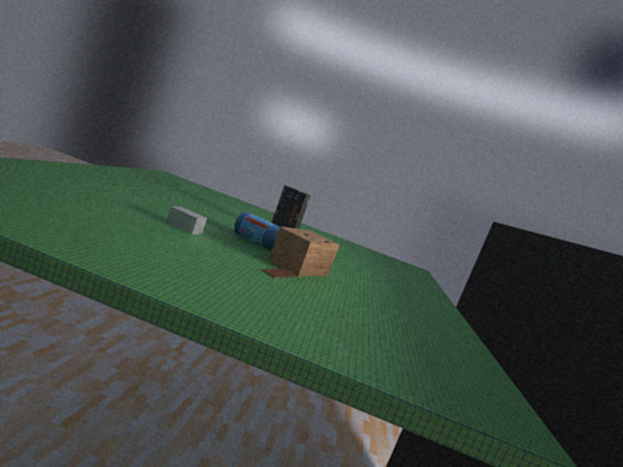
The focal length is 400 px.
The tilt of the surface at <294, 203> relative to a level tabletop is 90°.
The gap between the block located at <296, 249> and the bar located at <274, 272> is 10 millimeters.
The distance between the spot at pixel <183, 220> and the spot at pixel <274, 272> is 216 millimeters.
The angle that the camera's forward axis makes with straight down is 81°.
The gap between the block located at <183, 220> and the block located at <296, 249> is 142 millimeters.
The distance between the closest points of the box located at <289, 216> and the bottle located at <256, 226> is 109 millimeters.
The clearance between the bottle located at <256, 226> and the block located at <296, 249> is 14 millimeters.
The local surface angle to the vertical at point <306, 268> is 0°.
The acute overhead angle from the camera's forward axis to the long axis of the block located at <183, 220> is 73°.
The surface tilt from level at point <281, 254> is 90°.
